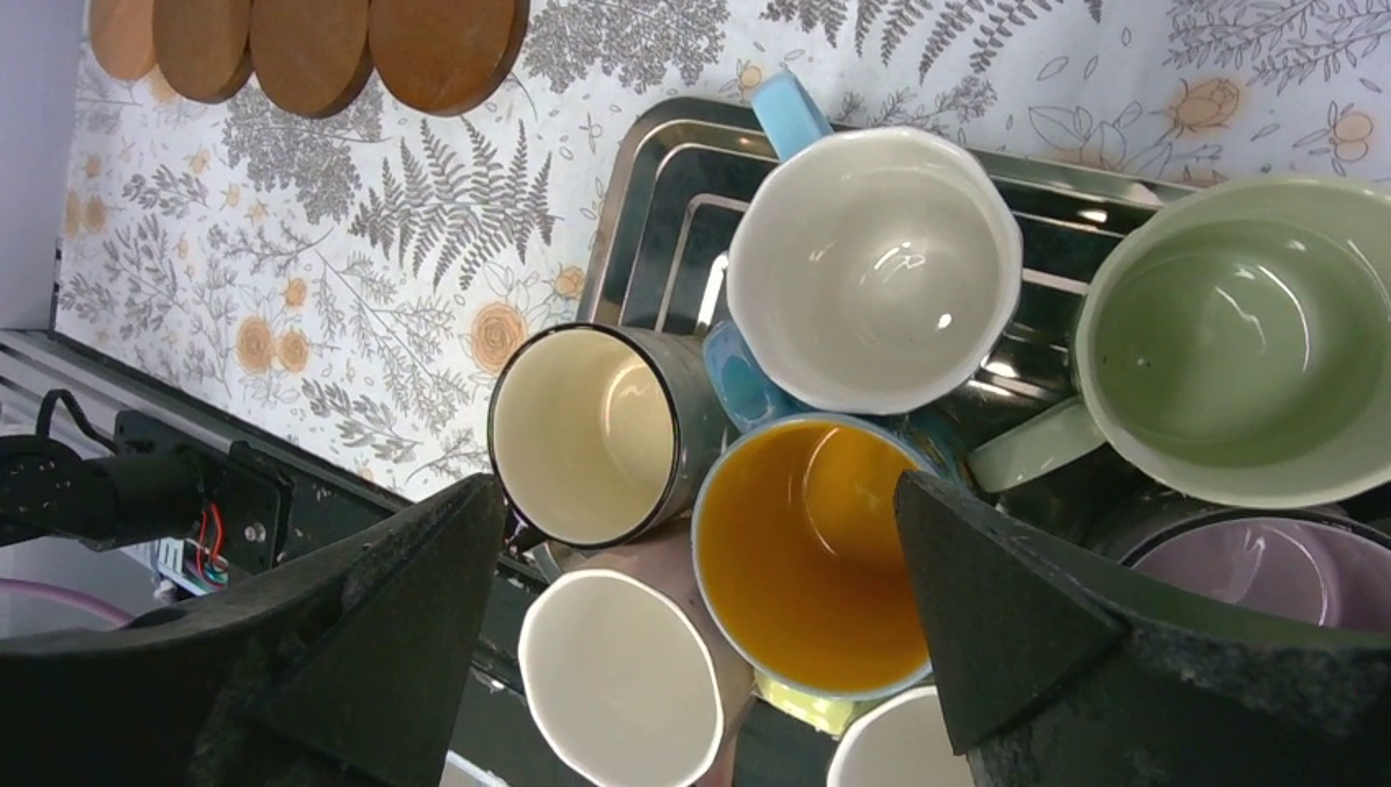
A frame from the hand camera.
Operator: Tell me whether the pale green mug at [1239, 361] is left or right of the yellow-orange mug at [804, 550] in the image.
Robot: Right.
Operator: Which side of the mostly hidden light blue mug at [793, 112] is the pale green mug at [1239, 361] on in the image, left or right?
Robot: Right.
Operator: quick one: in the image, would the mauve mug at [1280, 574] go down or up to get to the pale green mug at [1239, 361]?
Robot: Up.
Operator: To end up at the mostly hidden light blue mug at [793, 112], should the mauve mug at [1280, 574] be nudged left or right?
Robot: Left.
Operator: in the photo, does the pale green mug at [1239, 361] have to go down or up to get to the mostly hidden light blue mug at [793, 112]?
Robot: Up.
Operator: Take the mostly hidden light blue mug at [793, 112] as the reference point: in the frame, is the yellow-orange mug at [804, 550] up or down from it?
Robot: Down.
